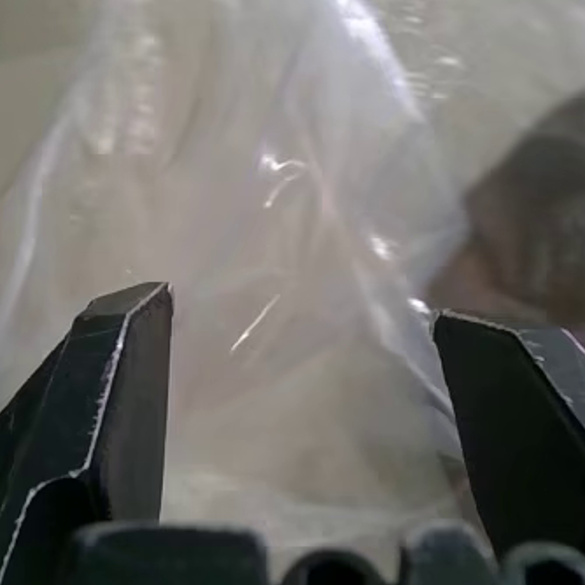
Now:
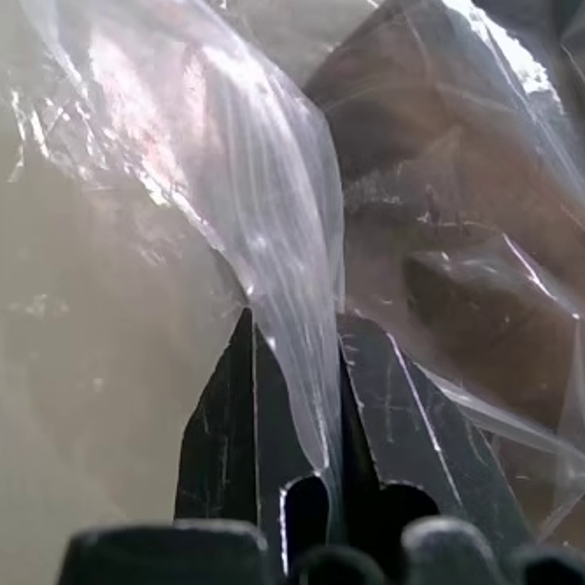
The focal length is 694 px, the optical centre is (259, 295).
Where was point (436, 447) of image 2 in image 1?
on the gripper
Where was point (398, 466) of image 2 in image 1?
on the gripper
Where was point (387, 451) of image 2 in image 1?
on the gripper
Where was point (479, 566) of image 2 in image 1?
on the gripper
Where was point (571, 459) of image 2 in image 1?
out of view
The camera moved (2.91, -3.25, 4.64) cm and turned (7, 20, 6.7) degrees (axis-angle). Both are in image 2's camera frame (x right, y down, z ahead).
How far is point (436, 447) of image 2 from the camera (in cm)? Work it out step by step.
Match in image 1: it moves with the camera, so can't triangulate
Depth by eye ≈ 7.1 cm
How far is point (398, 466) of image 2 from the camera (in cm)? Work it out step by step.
Match in image 1: it moves with the camera, so can't triangulate
Depth by eye ≈ 6.8 cm
